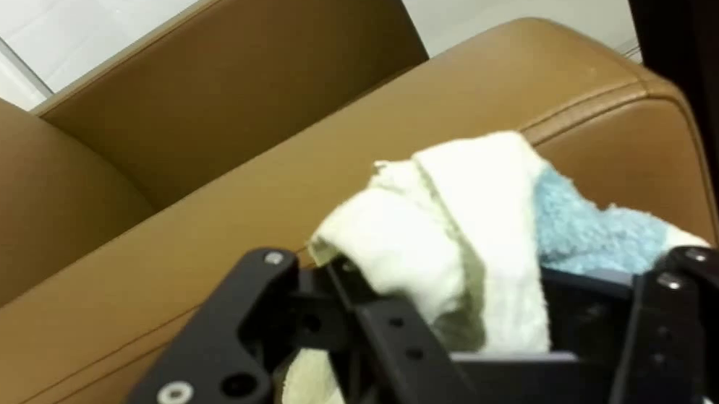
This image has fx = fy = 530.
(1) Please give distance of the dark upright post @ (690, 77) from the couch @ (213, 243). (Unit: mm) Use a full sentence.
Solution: The estimated distance from the couch @ (213, 243) to the dark upright post @ (690, 77) is 489 millimeters.
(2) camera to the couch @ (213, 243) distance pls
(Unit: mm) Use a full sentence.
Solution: The z-distance from the camera to the couch @ (213, 243) is 231 millimeters.
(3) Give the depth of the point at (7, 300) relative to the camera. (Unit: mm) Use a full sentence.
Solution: Measured from the camera, the point at (7, 300) is 536 millimeters away.
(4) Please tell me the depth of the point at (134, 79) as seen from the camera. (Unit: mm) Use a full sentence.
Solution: The depth at the point at (134, 79) is 775 millimeters.
